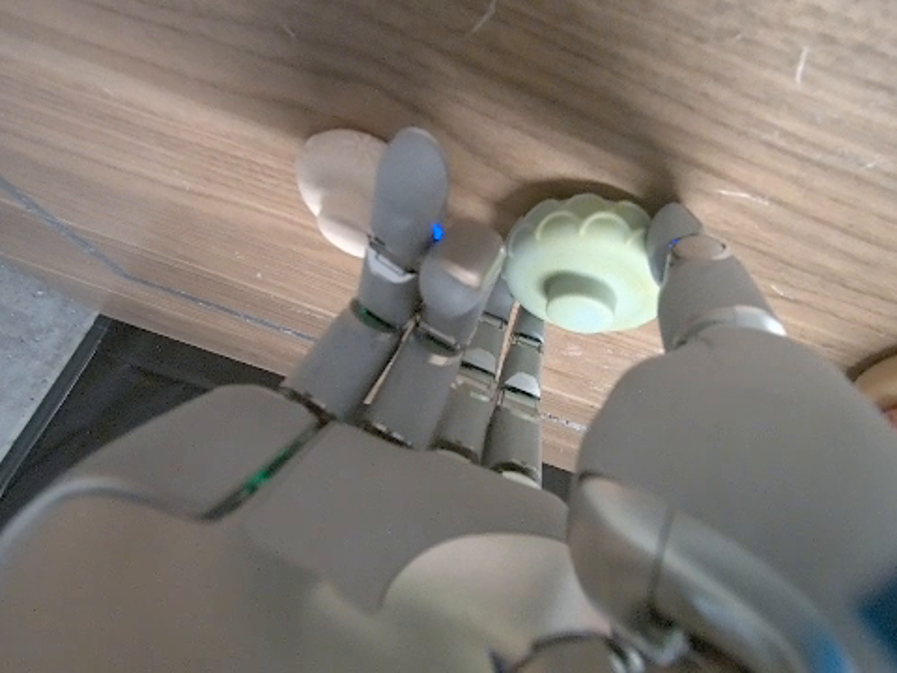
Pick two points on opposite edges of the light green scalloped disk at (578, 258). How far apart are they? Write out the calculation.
Physical size ≈ 4.1 cm
Edges: (571, 199), (587, 333)
Apparent size = √((587 − 571)² + (333 − 199)²) = 135 px
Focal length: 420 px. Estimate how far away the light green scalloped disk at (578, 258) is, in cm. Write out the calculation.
Depth = focal length × physical size ÷ apparent size = 420 × 4.1 ÷ 135 = 12.8 cm
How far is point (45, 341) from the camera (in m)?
0.571
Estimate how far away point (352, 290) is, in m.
0.268
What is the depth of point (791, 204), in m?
0.121
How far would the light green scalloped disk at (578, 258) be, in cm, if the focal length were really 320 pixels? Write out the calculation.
Depth = focal length × physical size ÷ apparent size = 320 × 4.1 ÷ 135 = 9.7 cm
